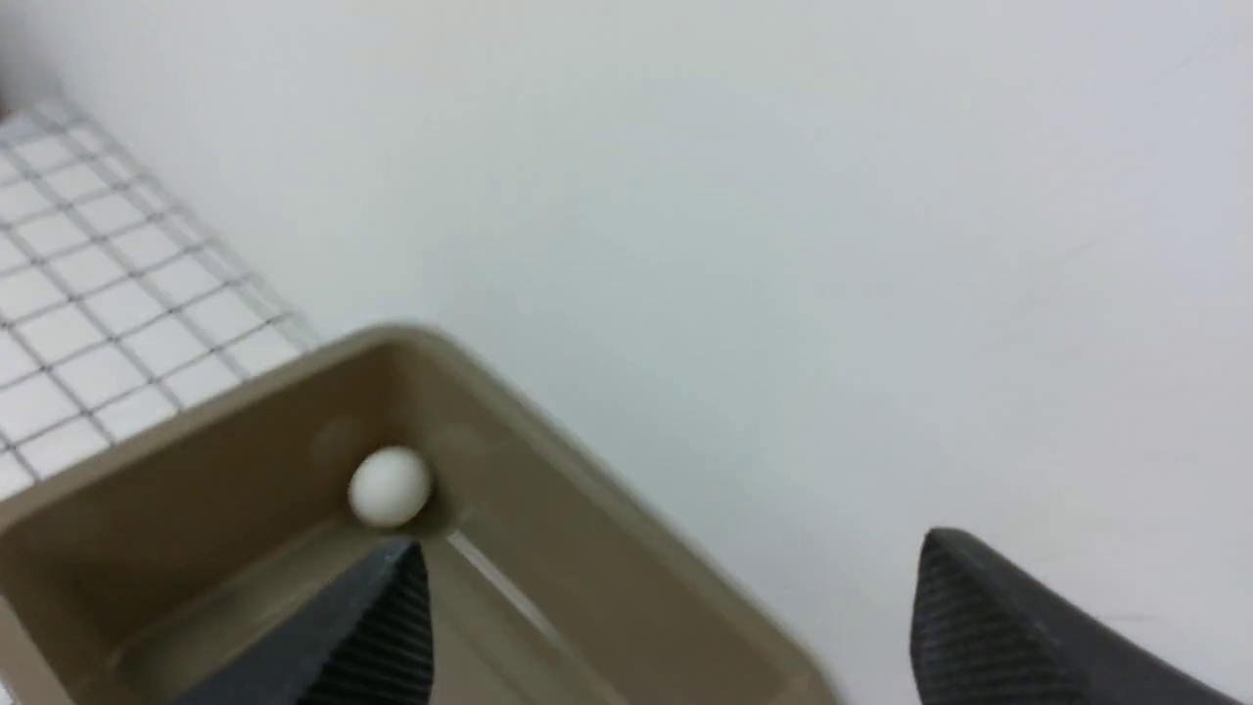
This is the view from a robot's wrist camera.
The real width of the plain ball is roughly 1.9 inches.
The plain ball appears at a camera distance of 19.5 inches.
